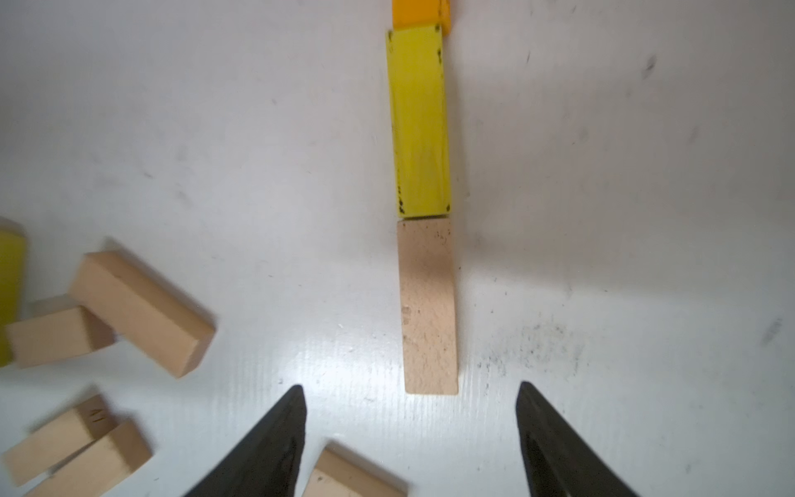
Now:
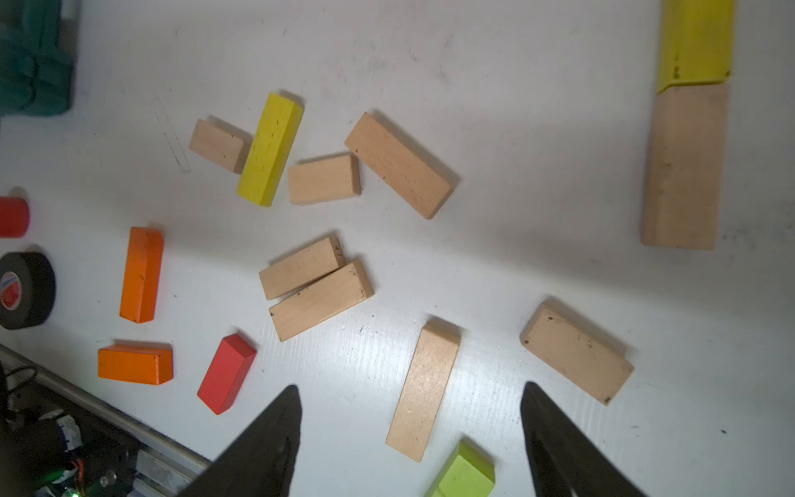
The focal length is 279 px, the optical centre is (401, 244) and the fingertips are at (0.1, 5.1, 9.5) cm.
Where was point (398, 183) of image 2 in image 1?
[139, 338]
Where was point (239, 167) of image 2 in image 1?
out of view
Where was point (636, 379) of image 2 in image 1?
out of view
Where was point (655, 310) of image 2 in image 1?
[428, 446]
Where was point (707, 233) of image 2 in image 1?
[450, 379]
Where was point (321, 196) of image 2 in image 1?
[56, 356]
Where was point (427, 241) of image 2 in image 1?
[194, 396]
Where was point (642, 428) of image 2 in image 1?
out of view
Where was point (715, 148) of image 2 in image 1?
[448, 289]
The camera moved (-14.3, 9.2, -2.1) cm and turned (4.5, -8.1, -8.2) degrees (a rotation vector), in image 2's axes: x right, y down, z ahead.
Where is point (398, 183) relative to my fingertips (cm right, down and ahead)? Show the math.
In image 1: (139, 338)
Lens distortion: small
With the camera's turn undone = (139, 338) rotated by (-4.5, 8.1, 8.2) degrees = (189, 318)
Parallax in x = 189 − 398 = -209 px
Pixels from centre = 189 − 401 = -212 px
Depth = (focal length × move right − pixels from centre × move ahead) ÷ parallax = (279 × (-14.3) − (-212) × (-2.1)) ÷ (-209) = (-3989.7 − 445.2) ÷ (-209) = -4434.9 ÷ (-209) = 21.2 cm
Right of the camera ≈ -0.2 cm
Down from the camera ≈ -4.3 cm
Offset = (right, down, depth) − fingertips = (-0.2, -4.3, 21.2) − (0.1, 5.1, 9.5) = (-0.3, -9.4, 11.7) cm
Between the fingers? no
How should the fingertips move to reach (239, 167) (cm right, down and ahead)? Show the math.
In image 1: out of view, so can't triangulate
Estimated depth ≈ 26.1 cm
Right of the camera ≈ -15.1 cm
Down from the camera ≈ -6.8 cm
Offset = (right, down, depth) − fingertips = (-15.1, -6.8, 26.1) − (0.1, 5.1, 9.5) = (-15.2, -11.9, 16.6) cm
Between the fingers? no
